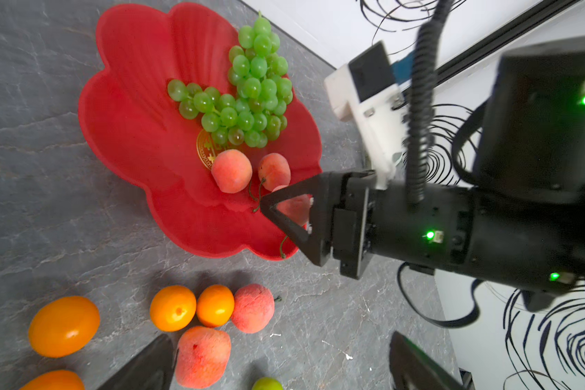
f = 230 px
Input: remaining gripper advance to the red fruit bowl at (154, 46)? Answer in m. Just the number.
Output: 0.188
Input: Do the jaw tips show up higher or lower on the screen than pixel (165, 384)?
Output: higher
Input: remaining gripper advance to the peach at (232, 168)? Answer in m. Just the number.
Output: 0.159
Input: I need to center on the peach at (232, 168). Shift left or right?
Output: left
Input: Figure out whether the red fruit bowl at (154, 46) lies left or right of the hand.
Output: left
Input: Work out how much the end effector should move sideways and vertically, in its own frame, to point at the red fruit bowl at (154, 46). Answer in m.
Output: left by 0.116, up by 0.117
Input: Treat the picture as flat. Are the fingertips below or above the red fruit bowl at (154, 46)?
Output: below
